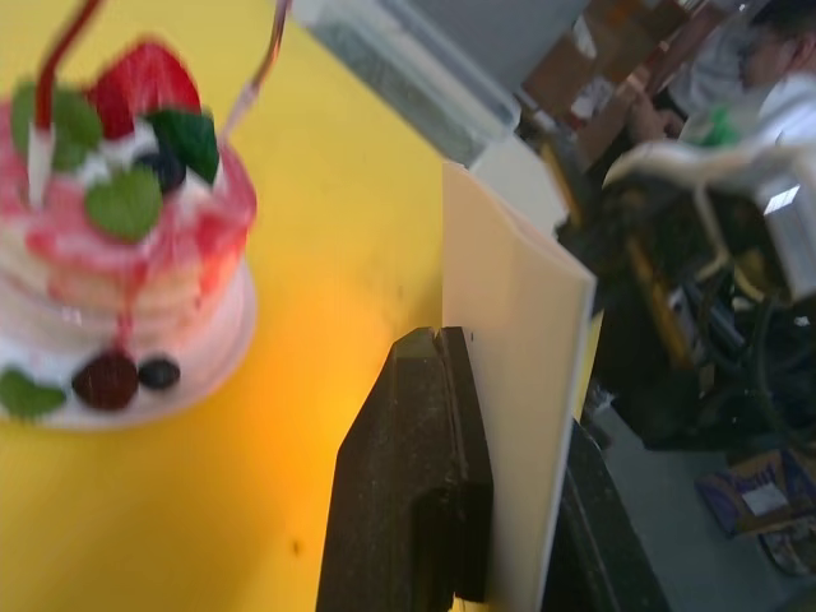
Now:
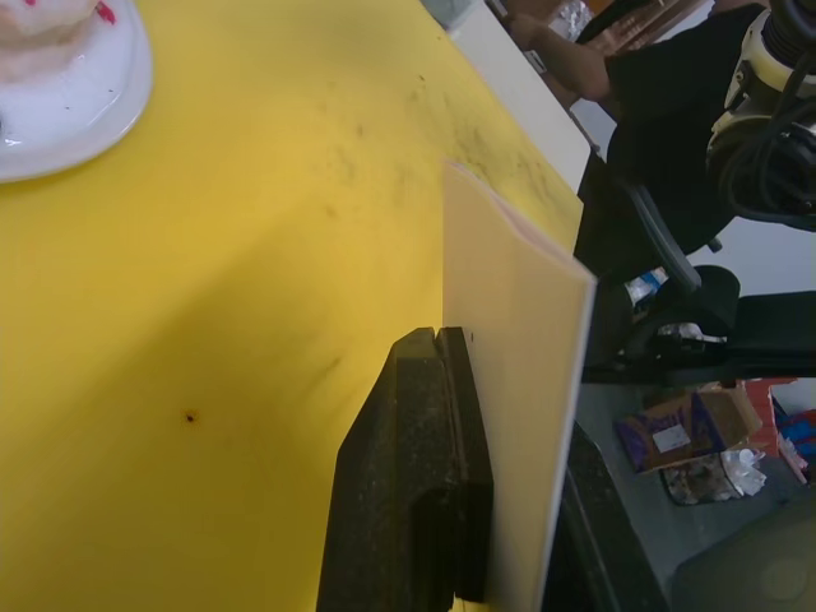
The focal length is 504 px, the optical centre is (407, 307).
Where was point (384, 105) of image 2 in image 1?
[416, 265]
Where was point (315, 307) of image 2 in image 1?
hidden
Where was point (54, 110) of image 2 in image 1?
[200, 353]
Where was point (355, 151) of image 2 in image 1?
[395, 314]
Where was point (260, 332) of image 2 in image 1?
hidden
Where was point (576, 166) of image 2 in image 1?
hidden
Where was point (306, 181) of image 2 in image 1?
[360, 352]
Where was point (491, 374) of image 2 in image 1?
on the gripper
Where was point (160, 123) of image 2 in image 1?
[258, 335]
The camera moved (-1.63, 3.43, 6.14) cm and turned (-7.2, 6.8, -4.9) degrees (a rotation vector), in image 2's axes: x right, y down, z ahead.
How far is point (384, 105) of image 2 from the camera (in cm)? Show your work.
Same point in image 1: (416, 265)
Lens distortion: small
With the camera's turn undone = (416, 265) rotated by (7.2, -6.8, 4.9) degrees = (362, 198)
Disparity in y = 198 - 105 = 93 px
Pixels from centre = 198 - 307 = -109 px
Depth = (focal length × move down - pixels from centre × move ahead) / disparity = (504 × 3.43 - (-109) × 6.14) / 93 = (1728.72 - (-669.26)) / 93 = 2397.98 / 93 = 25.8 cm
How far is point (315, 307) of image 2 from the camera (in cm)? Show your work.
Same point in image 1: hidden, so can't triangulate
Estimated depth ≈ 16.2 cm
